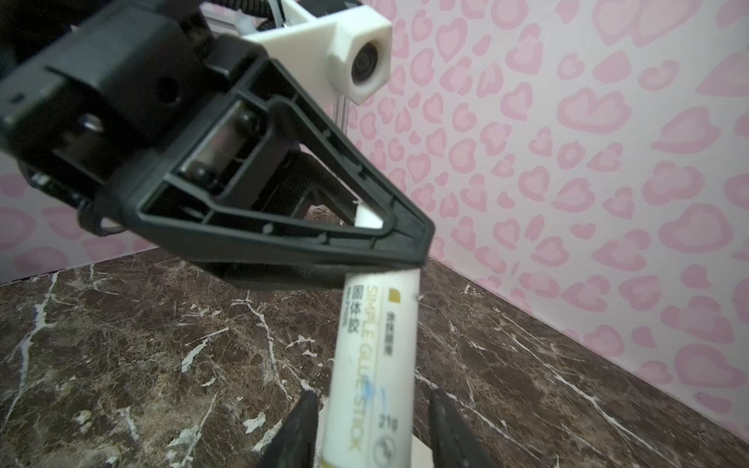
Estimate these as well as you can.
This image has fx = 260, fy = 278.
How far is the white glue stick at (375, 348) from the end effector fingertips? 2.4 centimetres
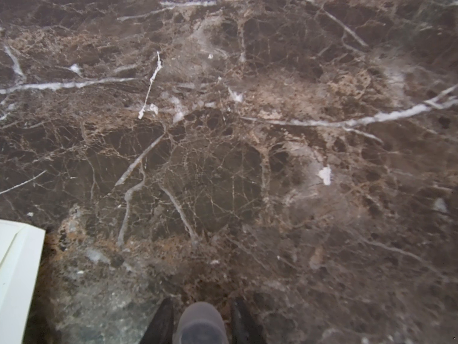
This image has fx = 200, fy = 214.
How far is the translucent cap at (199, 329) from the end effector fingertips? 1.3 centimetres
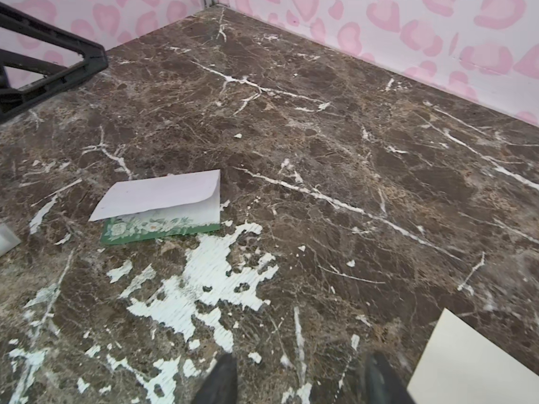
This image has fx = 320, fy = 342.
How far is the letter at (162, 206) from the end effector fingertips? 26.9 centimetres
